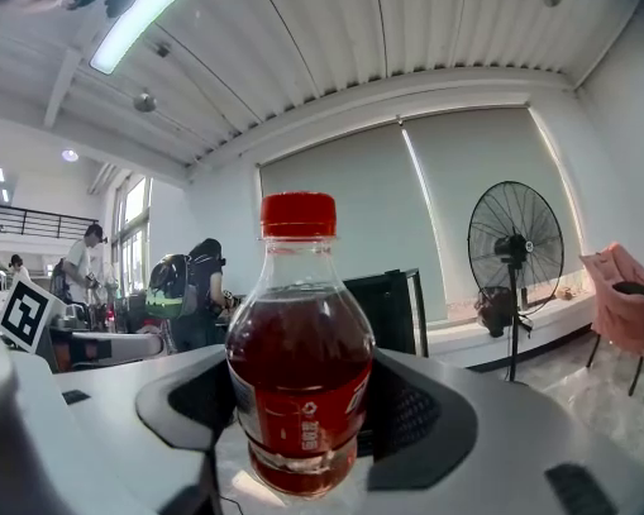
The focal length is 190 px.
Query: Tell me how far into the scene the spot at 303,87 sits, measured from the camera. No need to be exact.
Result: 1.6 metres
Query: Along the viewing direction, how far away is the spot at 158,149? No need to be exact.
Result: 1.8 metres
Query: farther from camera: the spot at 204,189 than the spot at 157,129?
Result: Yes
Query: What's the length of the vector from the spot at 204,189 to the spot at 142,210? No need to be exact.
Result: 2.7 metres
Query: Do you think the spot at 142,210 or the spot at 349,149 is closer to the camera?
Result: The spot at 349,149
